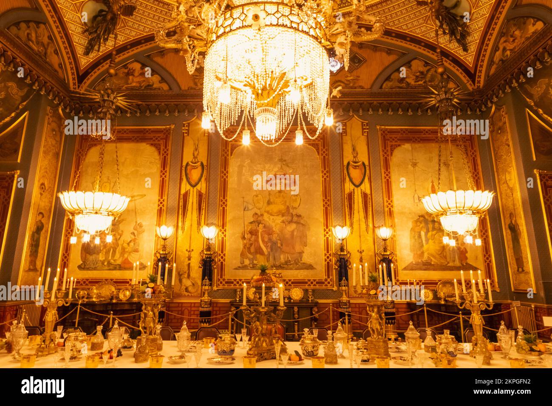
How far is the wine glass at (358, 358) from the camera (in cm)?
331.6
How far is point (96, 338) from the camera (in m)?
4.05
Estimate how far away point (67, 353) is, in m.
3.22
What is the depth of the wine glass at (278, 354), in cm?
332.4
